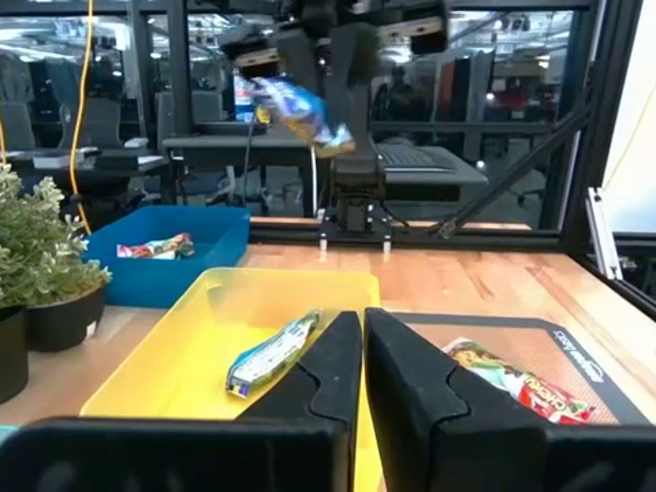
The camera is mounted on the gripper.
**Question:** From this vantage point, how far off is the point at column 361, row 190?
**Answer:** 738 millimeters

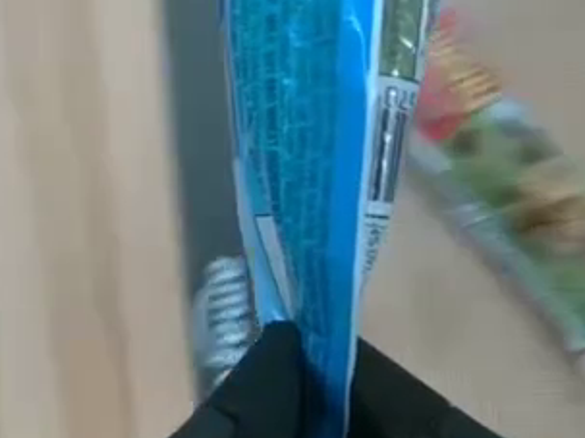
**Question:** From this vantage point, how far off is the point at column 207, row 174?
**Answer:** 211 millimeters

